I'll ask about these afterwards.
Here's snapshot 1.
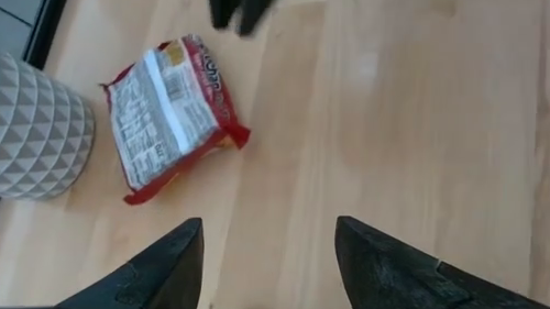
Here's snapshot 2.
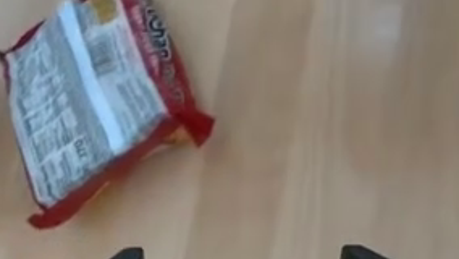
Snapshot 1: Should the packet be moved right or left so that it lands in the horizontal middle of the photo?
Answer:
right
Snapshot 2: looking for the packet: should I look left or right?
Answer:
left
